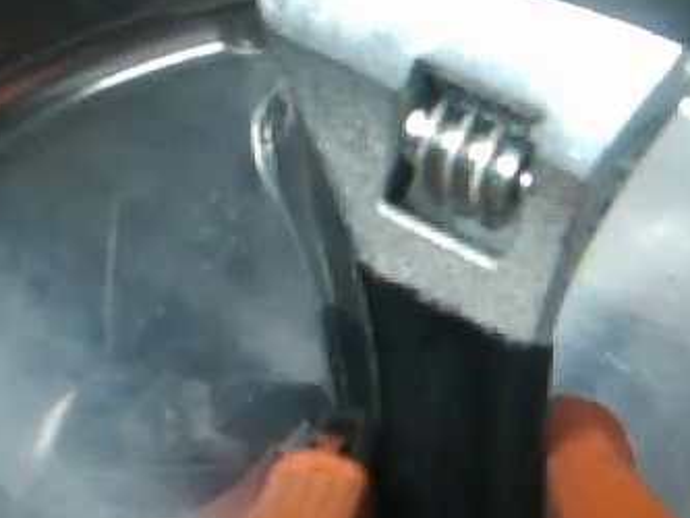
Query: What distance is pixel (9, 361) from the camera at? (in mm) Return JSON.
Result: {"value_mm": 144}
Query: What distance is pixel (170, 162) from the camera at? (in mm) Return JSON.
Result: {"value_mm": 151}
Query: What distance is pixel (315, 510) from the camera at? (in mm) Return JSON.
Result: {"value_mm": 91}
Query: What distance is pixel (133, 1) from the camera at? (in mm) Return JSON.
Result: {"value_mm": 147}
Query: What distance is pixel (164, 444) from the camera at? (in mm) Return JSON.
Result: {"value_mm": 143}
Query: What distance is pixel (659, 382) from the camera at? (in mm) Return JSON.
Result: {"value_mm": 154}
